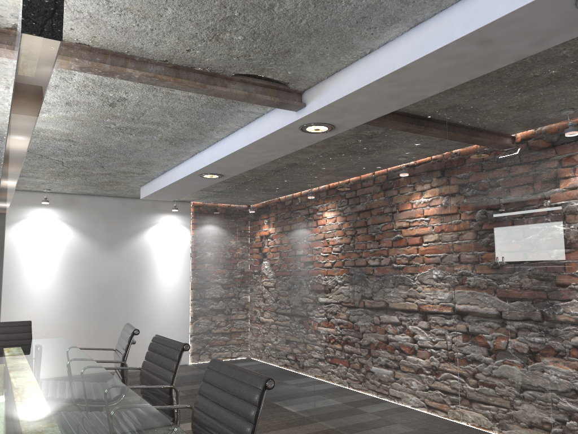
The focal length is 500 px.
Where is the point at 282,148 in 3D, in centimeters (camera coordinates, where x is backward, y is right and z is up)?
(-339, -4, 46)

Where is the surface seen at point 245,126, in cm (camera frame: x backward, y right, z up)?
(-334, -29, 60)

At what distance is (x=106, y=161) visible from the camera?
4.35 metres

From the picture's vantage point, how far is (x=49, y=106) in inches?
115

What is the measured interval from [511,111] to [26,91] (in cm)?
231

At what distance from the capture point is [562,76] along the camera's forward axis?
2.41 meters

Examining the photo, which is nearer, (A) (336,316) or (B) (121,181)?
(A) (336,316)

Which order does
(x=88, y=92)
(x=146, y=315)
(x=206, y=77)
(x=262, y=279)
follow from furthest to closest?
(x=146, y=315)
(x=262, y=279)
(x=88, y=92)
(x=206, y=77)

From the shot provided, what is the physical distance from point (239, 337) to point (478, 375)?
120 inches

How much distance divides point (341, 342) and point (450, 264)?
122cm

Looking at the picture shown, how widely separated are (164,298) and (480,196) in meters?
4.72

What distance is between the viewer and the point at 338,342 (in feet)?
12.5

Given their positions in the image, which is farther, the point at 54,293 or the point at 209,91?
the point at 54,293

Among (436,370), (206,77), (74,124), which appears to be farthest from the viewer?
(74,124)

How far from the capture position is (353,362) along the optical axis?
12.0 feet

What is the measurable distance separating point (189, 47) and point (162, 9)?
31 cm

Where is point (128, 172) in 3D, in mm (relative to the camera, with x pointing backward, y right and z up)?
(-4803, -1541, 431)

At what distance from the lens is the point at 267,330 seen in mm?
4785

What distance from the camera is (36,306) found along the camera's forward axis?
5.73 meters

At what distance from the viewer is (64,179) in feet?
17.0

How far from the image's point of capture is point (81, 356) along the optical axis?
9.39ft

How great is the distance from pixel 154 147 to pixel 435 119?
210 cm

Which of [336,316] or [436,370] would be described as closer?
[436,370]
